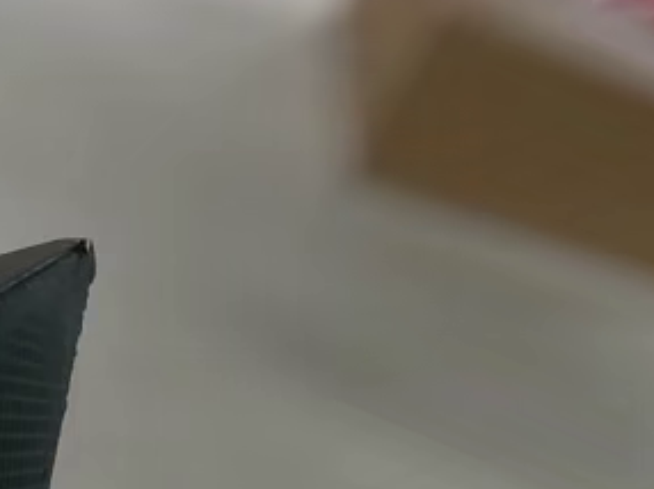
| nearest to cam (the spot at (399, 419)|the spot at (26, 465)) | spot at (26, 465) |
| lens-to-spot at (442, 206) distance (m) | 0.202 |
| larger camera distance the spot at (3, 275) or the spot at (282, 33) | spot at (282, 33) |
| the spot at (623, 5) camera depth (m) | 0.218 |
